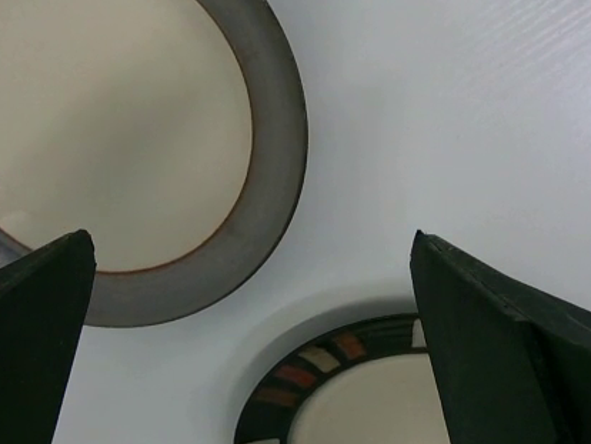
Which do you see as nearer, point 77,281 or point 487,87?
point 77,281

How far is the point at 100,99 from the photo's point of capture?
28.0 cm

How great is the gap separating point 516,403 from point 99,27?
0.251 metres

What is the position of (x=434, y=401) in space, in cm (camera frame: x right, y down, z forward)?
(8.1, 10.5, 33.9)

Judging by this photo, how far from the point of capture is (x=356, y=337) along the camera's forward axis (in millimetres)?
308

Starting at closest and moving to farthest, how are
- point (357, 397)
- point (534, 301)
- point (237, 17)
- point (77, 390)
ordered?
point (534, 301) → point (237, 17) → point (357, 397) → point (77, 390)

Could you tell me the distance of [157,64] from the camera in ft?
0.885

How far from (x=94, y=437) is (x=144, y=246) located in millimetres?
163

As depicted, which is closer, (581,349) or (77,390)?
(581,349)

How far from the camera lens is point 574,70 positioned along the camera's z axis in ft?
0.831

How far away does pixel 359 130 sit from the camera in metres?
0.275

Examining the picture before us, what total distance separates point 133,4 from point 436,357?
0.216m

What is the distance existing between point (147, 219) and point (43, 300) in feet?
0.625

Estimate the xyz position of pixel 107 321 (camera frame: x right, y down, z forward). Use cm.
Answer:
(-10.4, 5.5, 30.9)

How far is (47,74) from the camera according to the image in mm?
277

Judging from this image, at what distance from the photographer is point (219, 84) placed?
0.271 m

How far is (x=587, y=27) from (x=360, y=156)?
11.6cm

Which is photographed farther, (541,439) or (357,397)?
(357,397)

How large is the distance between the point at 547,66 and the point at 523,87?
0.014 m

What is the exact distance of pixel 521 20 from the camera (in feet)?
0.808

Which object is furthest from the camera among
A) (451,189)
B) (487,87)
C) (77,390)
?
(77,390)

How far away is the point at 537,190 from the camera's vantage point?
0.279m

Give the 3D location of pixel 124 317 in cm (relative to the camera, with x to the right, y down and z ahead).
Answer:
(-9.4, 5.2, 30.7)
